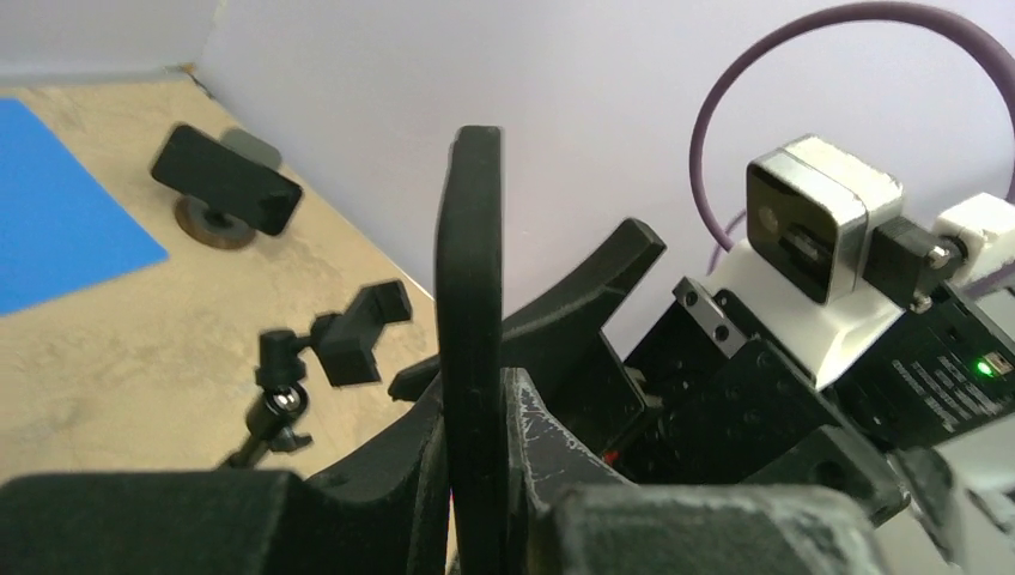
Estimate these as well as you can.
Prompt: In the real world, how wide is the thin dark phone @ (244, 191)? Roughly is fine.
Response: roughly 7 cm

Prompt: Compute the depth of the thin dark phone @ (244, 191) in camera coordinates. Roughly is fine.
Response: roughly 58 cm

